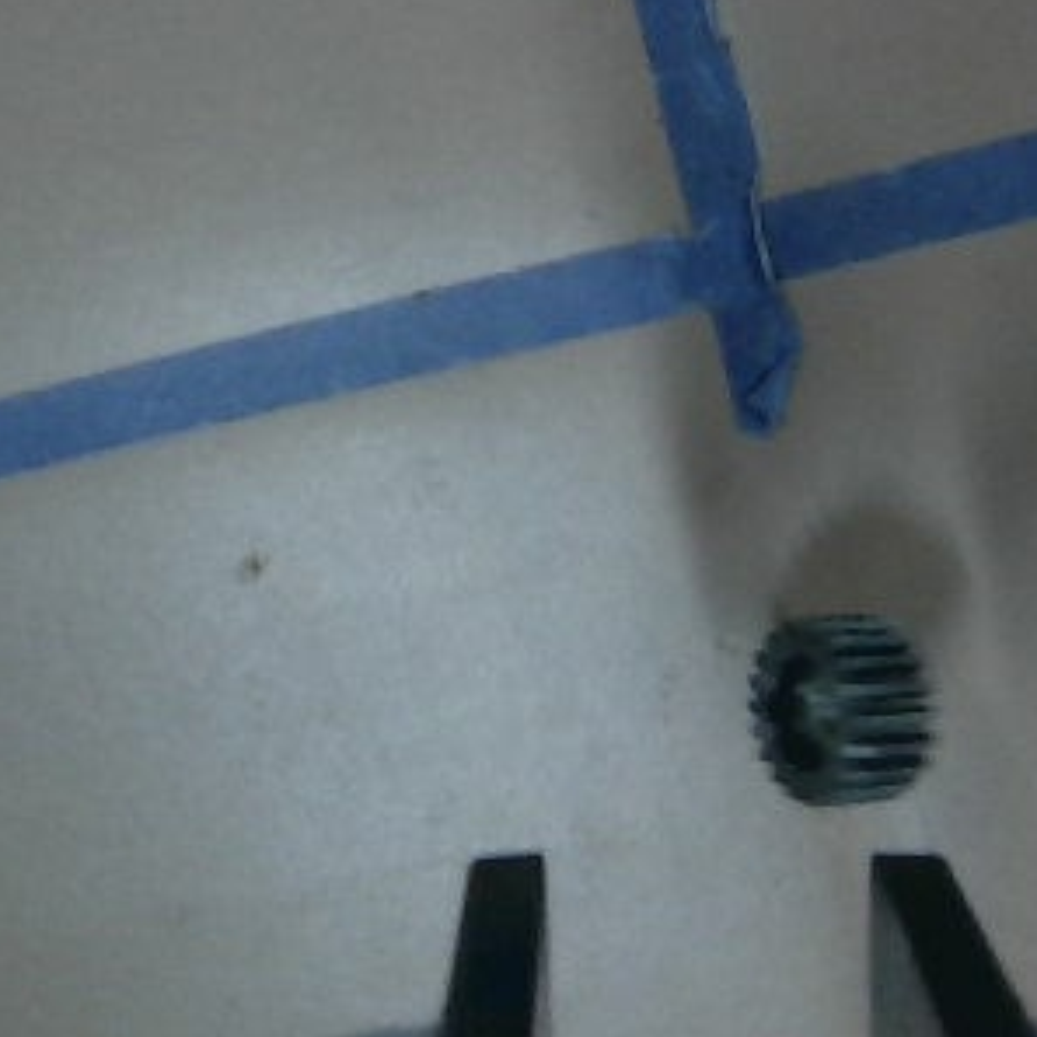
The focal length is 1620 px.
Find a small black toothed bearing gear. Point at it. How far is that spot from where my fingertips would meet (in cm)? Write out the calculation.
Where the fingertips would meet: pixel (706, 955), depth: about 16.0 cm
Small black toothed bearing gear: pixel (839, 700), depth: about 19.4 cm
Ahead = object depth - fingertip depth = 19.4 - 16.0 = 3.4 cm
Right of the fingertips: about 1.8 cm
Down from the fingertips: about -1.8 cm
Straight-line distance = sqrt(ahead^2 + right^2 + down^2) = sqrt(3.4^2 + 1.8^2 + (-1.8)^2) = 4.2 cm
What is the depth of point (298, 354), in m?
0.20
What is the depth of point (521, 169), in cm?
19.8
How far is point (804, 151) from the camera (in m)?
0.19
